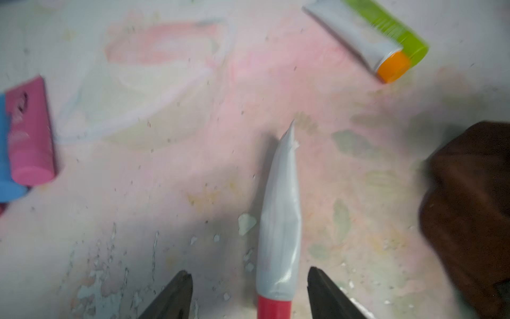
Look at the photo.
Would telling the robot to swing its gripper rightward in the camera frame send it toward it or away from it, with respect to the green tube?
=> Toward it.
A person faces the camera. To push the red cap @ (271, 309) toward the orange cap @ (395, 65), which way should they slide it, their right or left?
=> Left.
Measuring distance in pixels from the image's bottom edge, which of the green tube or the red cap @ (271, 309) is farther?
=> The green tube.
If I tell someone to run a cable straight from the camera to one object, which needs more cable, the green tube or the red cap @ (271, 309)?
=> The green tube.
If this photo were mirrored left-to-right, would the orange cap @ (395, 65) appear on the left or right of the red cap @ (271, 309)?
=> Left.
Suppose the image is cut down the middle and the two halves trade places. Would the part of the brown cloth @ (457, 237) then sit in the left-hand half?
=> Yes.
